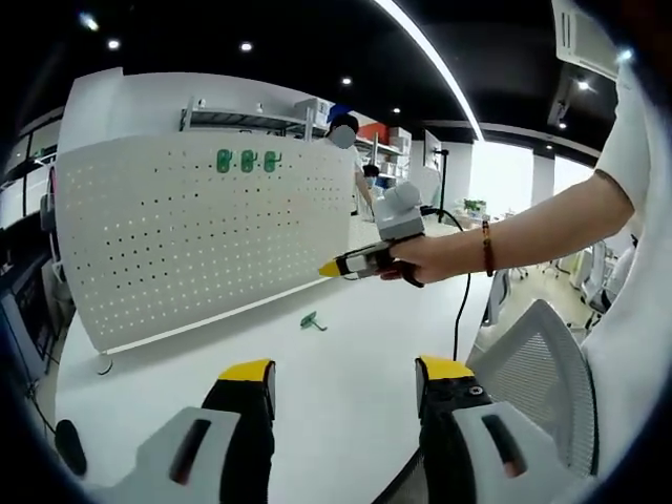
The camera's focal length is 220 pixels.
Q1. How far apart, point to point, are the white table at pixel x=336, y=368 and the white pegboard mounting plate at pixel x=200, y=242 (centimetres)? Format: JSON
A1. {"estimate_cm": 32.4}

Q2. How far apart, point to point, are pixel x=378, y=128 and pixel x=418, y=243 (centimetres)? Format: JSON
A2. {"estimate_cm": 492.5}

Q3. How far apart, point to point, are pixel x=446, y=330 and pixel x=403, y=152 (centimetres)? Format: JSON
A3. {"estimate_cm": 481.4}

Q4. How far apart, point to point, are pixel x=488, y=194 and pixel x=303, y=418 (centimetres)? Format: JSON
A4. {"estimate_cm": 583.6}

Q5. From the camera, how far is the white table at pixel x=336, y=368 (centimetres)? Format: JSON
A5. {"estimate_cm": 32.3}

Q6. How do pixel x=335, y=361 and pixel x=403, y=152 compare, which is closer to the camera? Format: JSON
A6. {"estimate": "pixel x=335, y=361"}

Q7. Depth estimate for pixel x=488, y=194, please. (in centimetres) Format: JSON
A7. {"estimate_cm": 442.6}

